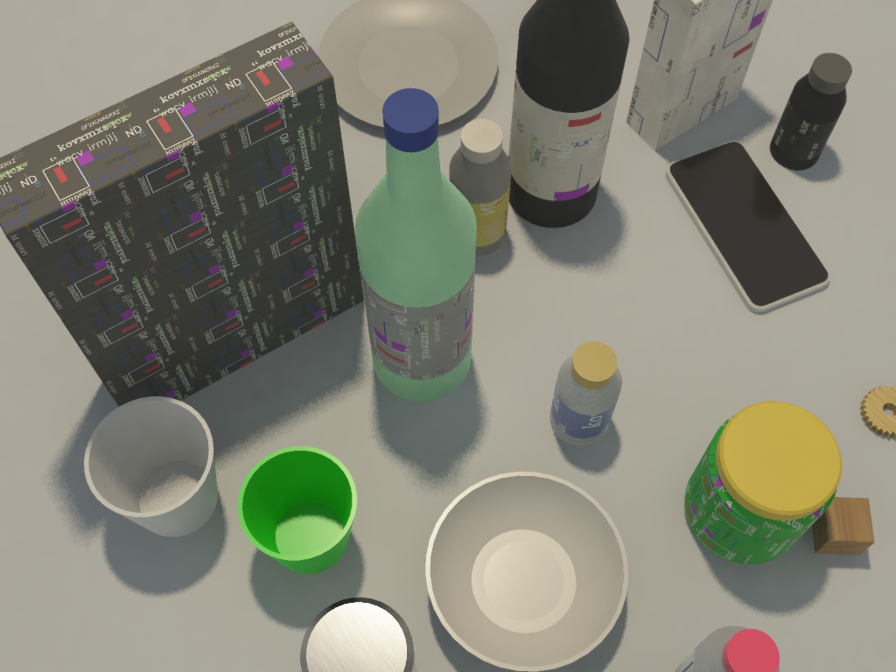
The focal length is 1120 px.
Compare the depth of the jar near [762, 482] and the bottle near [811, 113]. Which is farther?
bottle
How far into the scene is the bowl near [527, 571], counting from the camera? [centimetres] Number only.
78.5
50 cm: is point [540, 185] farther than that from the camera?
yep
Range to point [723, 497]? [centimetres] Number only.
72.0
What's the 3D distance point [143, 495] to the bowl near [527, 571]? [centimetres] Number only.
28.1
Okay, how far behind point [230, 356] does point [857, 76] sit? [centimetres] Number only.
15.3
